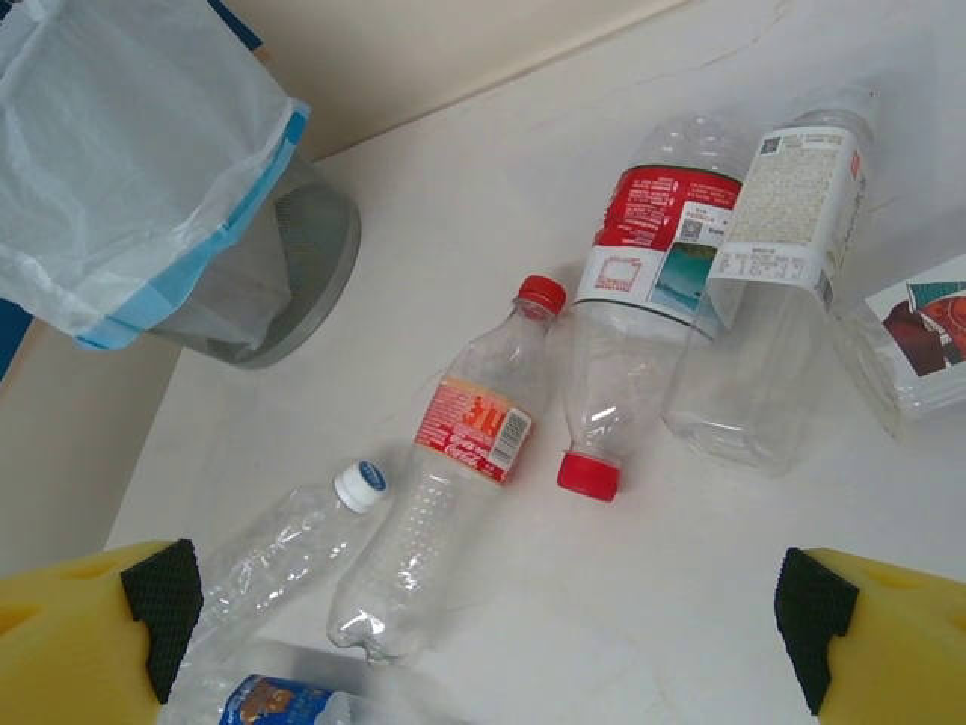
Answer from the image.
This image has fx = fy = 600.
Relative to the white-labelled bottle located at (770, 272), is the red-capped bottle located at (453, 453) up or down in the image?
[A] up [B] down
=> B
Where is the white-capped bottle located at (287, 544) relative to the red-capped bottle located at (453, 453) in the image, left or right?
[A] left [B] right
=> A
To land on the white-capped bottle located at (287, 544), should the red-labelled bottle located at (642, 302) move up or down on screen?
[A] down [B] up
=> A
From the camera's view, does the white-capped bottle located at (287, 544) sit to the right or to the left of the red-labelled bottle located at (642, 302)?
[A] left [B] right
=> A
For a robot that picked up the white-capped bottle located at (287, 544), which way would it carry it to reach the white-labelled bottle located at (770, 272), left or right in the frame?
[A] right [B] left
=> A
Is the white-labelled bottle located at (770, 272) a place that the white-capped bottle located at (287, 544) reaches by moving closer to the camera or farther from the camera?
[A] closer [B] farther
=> A
